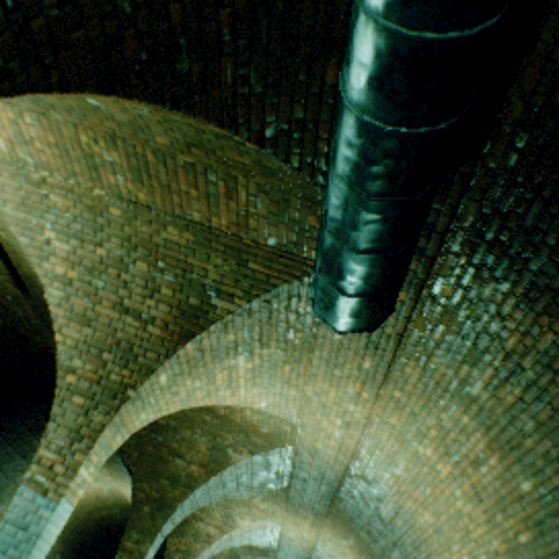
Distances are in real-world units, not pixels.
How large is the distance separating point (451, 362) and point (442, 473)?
207cm

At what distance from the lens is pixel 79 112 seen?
540 centimetres

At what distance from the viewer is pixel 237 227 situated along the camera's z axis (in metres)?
5.99

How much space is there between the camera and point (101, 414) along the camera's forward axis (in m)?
6.91

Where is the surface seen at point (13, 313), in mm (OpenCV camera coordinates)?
(-4074, 550, 9798)

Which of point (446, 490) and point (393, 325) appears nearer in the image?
point (393, 325)

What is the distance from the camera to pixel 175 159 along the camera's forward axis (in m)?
5.53

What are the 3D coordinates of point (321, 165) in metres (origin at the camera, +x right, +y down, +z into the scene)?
(0.29, -0.81, 4.90)

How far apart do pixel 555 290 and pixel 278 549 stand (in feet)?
49.8

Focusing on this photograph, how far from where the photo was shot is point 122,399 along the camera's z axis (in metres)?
6.93

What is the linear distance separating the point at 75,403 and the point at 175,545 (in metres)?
9.90

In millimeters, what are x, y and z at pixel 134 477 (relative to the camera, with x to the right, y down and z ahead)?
(-2586, 3554, 11295)

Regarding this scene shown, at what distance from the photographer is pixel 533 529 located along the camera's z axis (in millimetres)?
5802

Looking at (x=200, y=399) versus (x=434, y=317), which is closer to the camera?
(x=434, y=317)

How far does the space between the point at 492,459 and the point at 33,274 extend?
5753 millimetres

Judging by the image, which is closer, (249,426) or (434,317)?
(434,317)

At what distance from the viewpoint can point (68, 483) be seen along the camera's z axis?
660cm

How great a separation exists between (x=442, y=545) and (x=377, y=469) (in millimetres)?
1426

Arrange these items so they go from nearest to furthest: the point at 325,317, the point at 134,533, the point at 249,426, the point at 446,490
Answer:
the point at 325,317
the point at 446,490
the point at 249,426
the point at 134,533

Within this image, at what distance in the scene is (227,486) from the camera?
1182cm

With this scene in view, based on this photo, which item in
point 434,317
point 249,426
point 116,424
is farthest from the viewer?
point 249,426

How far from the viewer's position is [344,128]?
11.0ft

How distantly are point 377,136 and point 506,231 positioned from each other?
185 centimetres
